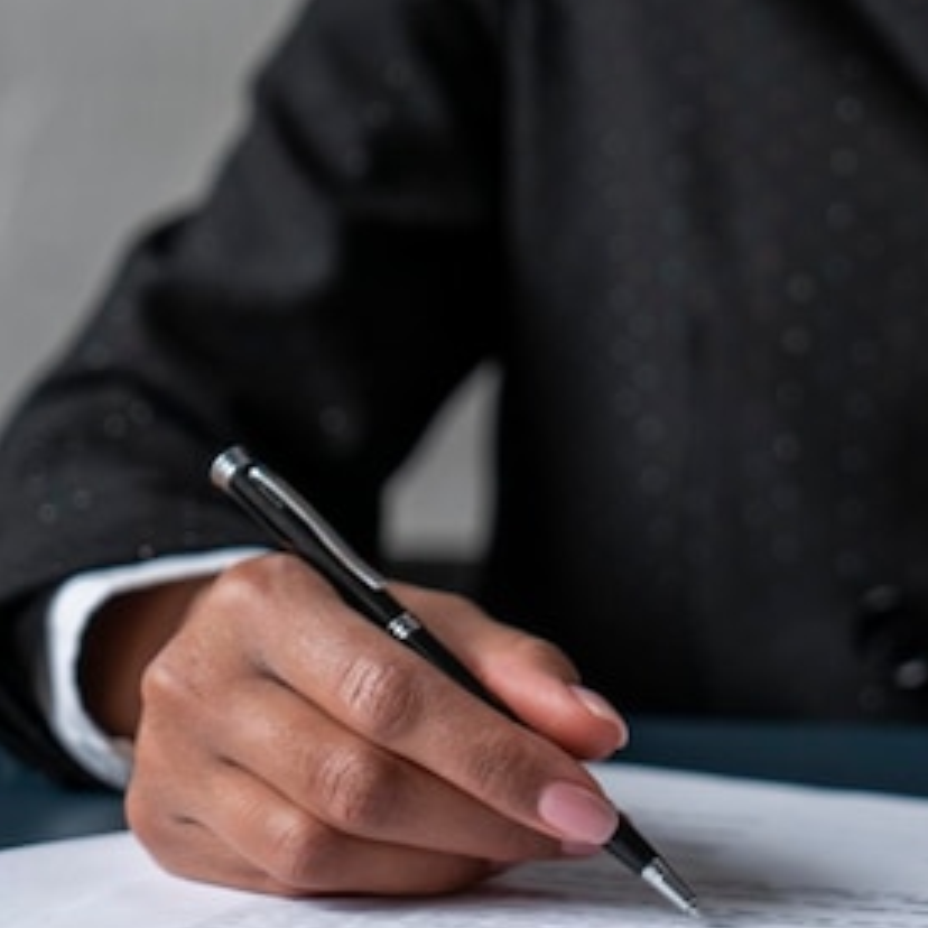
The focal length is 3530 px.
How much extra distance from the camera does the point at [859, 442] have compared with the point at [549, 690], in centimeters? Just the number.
37.5
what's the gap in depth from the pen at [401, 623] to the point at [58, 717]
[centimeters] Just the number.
11.9
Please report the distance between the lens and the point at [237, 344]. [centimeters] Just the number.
108.5
